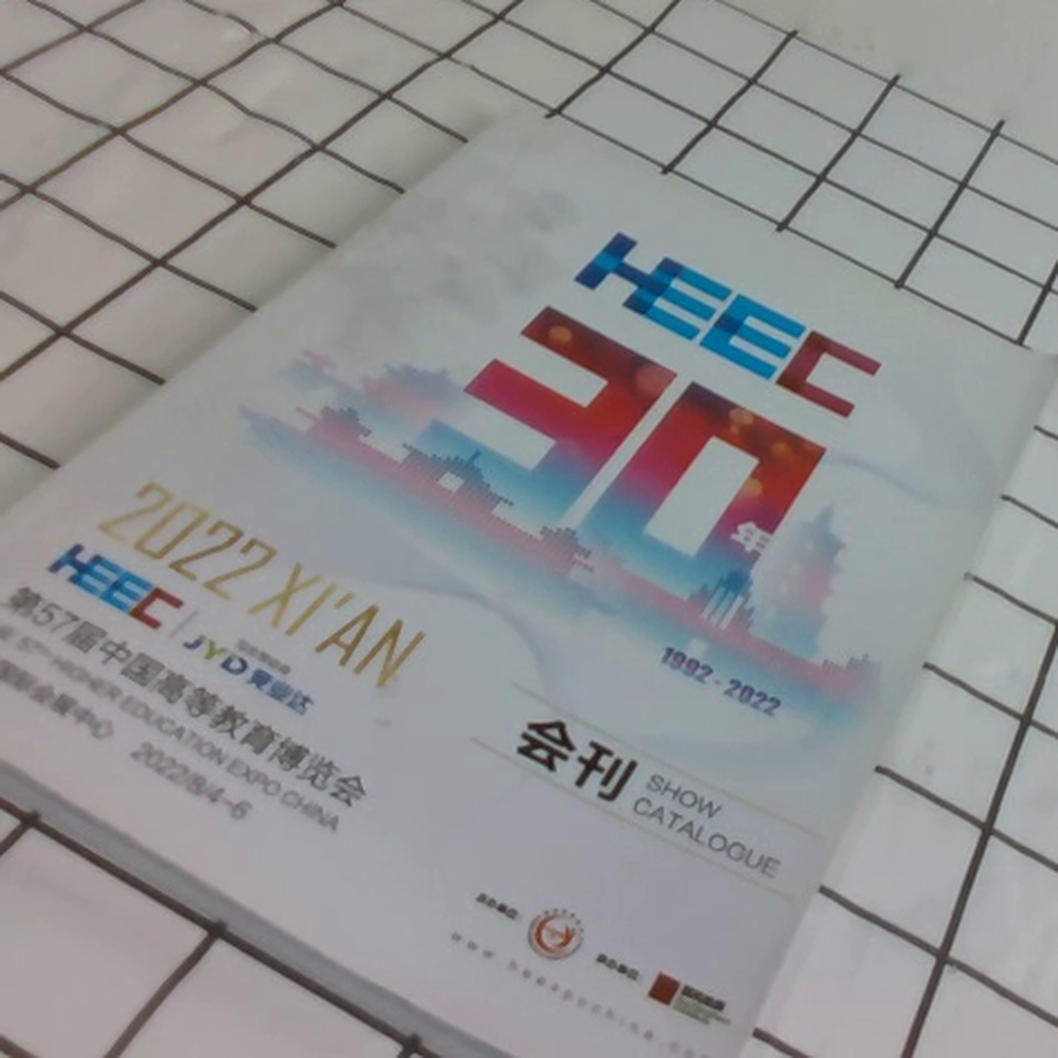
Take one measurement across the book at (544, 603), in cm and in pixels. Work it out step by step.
Real size ≈ 21.1 cm
Edges: (142, 409), (874, 763)
Apparent size = √((874 - 142)² + (763 - 409)²) = 813 px
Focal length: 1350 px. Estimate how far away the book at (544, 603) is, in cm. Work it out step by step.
Distance from the camera = focal length · real size / apparent size = 1350 · 21.1 / 813 = 35.0 cm
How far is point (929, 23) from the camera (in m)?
0.56
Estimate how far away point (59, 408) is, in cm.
36.6
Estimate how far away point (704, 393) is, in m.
0.41
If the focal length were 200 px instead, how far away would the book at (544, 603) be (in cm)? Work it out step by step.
Distance from the camera = focal length · real size / apparent size = 200 · 21.1 / 813 = 5.2 cm
